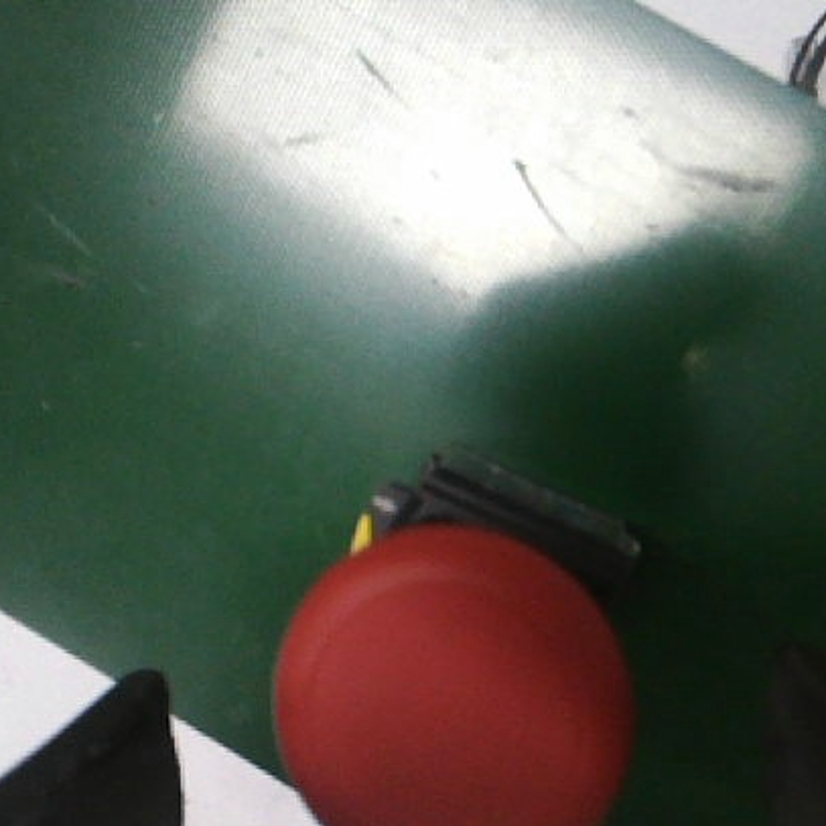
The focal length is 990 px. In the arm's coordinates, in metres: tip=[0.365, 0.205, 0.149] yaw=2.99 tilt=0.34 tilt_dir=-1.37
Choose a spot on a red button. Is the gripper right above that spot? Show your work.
Red button: pixel (455, 699)
Where the gripper would land: (479, 736)
Gap right in the picture ≈ 0.000 m
Gap up in the picture ≈ 0.008 m
Picture right, in the arm's axes = (cos(yaw), sin(yaw)) = (cos(2.99), sin(2.99)) = (-0.989, 0.151)
Picture up, in the arm's axes = (-sin(yaw), cos(yaw)) = (-0.151, -0.989)
Move = gap right × picture right + gap up × picture up = 0.000 × (-0.989, 0.151) + 0.008 × (-0.151, -0.989) = (-0.001, -0.008) m
Goal = tip + move = (0.365, 0.205) + (-0.001, -0.008) = (0.364, 0.197) m
Distance to move = √((-0.001)² + (-0.008)²) = 0.008 m
Lined up (within 0.02 m)? 0.008 < 0.02, so yes
